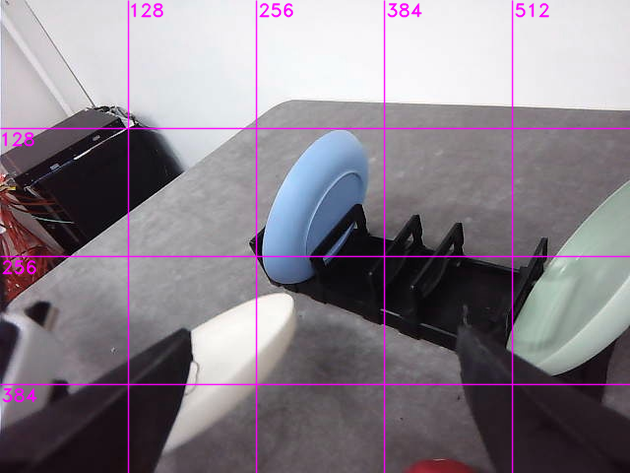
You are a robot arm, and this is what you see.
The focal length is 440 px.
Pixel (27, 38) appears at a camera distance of 194 centimetres.
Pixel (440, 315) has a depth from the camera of 48 centimetres.
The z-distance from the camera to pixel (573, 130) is 66 centimetres.
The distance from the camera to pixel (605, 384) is 38 centimetres.
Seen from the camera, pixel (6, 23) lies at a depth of 188 centimetres.
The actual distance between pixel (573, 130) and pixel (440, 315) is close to 39 centimetres.
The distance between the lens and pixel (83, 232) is 170 centimetres.
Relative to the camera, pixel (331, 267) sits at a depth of 56 centimetres.
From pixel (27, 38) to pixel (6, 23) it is 9 centimetres.
